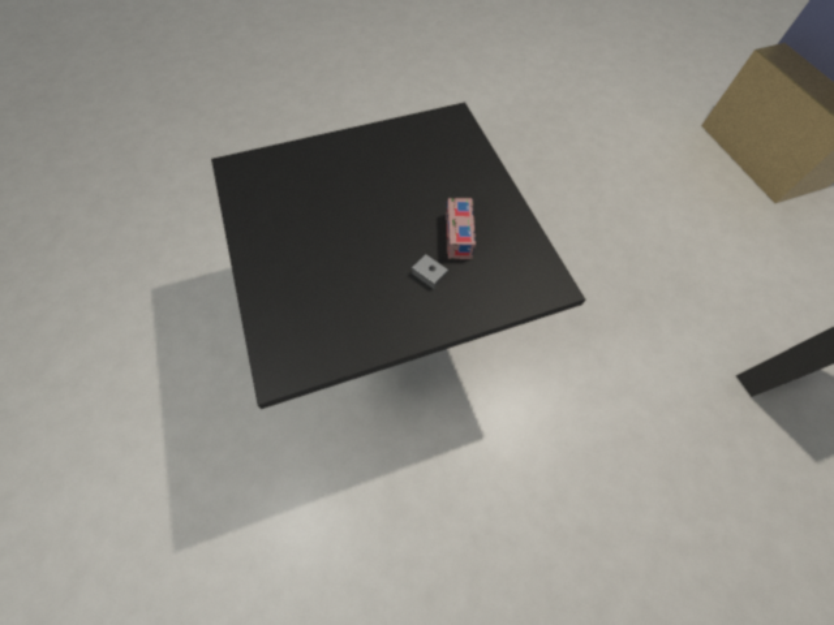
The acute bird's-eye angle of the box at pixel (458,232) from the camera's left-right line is 90 deg.
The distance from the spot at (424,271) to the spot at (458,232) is 4.9 in.
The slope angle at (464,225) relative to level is 0 deg.
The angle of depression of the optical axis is 62 deg.
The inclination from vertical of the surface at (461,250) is 1 deg.
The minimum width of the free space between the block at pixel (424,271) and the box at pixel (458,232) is 1.6 in.
